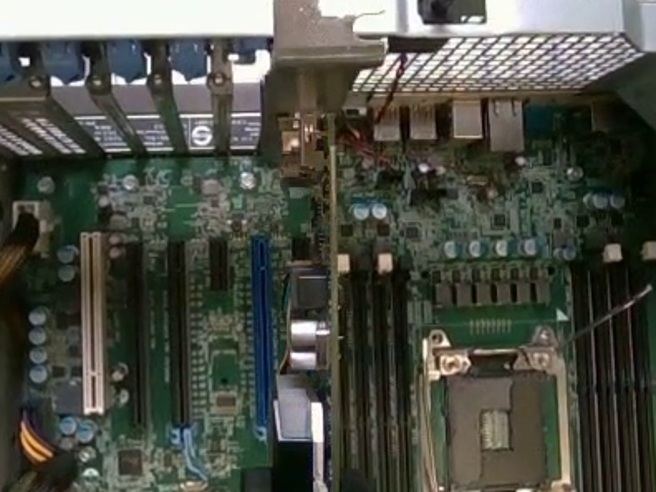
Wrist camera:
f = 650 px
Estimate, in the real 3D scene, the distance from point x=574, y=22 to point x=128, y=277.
0.222 metres
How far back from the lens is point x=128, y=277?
0.314 metres
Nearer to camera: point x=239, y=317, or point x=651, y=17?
point x=651, y=17
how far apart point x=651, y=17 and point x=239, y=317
0.211 metres
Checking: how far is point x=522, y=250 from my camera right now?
0.343 metres
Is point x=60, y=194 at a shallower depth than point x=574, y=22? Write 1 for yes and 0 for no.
0
